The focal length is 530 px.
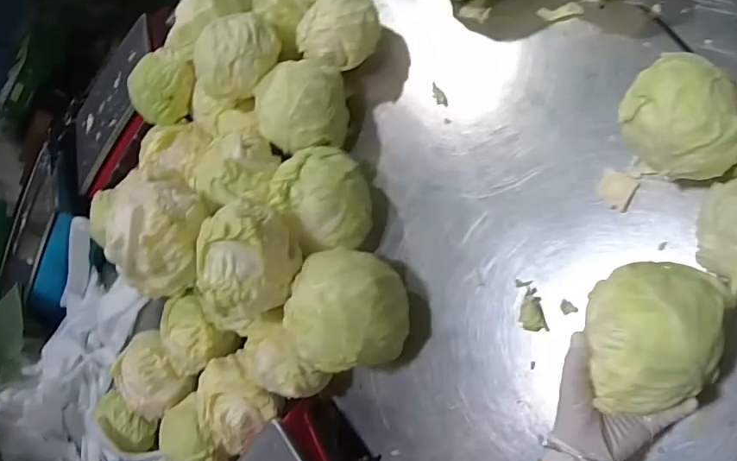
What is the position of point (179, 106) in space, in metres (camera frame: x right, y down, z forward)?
(-0.312, -0.178, 0.787)

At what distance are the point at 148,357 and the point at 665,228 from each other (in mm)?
743

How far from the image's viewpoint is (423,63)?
0.655 metres

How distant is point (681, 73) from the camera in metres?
0.349

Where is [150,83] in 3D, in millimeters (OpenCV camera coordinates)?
(-359, -207, 761)

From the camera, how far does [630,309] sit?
1.004 feet

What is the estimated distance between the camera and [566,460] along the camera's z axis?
368 millimetres

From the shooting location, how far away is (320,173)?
0.581 meters

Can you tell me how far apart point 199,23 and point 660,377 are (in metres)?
0.723

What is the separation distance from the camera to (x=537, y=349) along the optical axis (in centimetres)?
49.3

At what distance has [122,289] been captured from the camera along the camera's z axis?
1.079 meters

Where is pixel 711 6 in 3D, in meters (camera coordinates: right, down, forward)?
(0.354, -0.251, 0.451)

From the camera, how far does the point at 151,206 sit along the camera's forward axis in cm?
56.5

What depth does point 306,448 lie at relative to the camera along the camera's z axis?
0.549 meters
